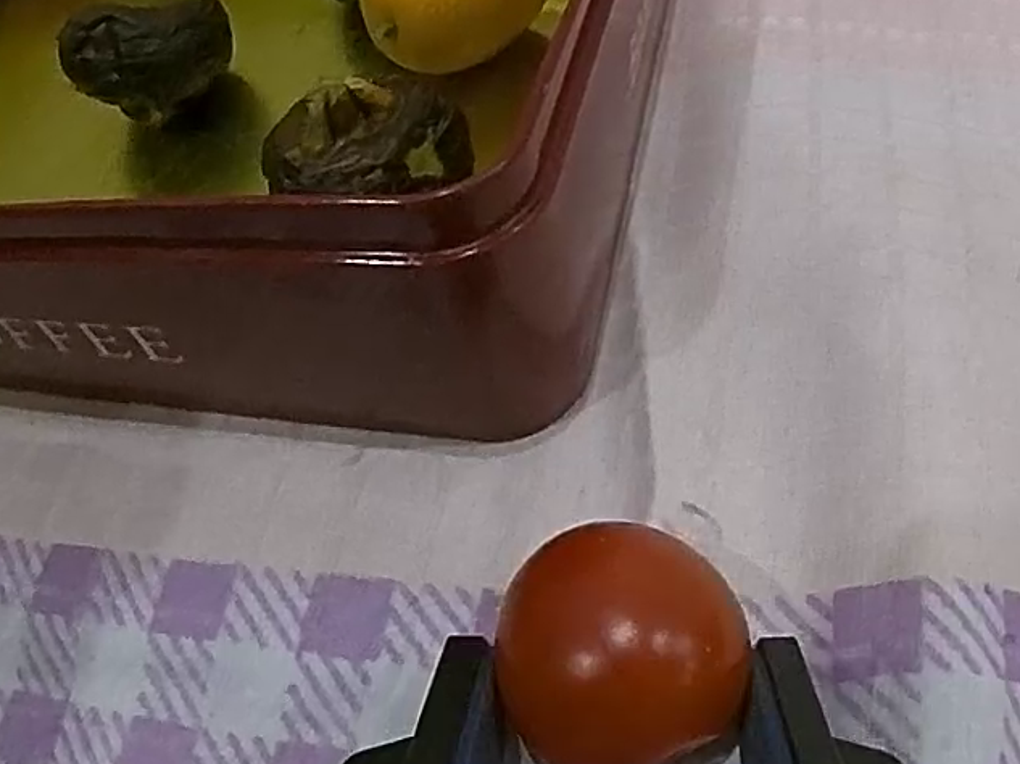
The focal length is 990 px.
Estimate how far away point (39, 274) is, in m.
0.130
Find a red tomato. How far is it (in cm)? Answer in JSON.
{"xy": [619, 631], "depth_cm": 10.8}
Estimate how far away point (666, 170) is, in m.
0.180
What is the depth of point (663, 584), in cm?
11.2
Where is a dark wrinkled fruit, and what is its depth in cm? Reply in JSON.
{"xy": [360, 136], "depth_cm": 16.0}
